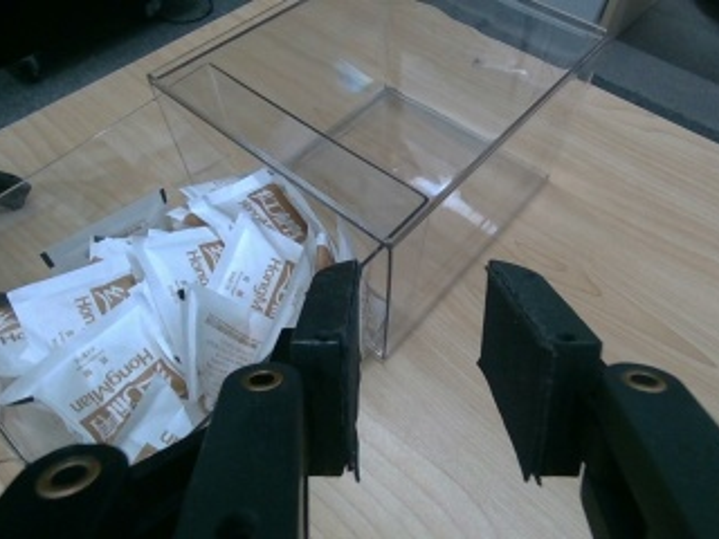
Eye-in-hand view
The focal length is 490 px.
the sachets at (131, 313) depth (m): 0.209
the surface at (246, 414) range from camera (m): 0.062
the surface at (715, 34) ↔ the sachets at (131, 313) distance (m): 1.888
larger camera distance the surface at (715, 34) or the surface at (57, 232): surface at (715, 34)
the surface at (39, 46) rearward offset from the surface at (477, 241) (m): 1.003
